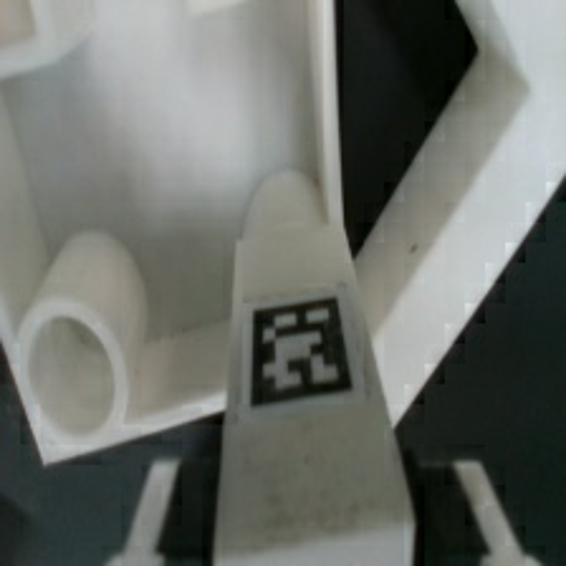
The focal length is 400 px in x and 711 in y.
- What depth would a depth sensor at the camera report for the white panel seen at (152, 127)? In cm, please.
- Around 13.1 centimeters.
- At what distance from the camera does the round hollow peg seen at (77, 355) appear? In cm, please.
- I'd estimate 14.3 centimeters.
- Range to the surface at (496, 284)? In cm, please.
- Approximately 15.7 centimeters.
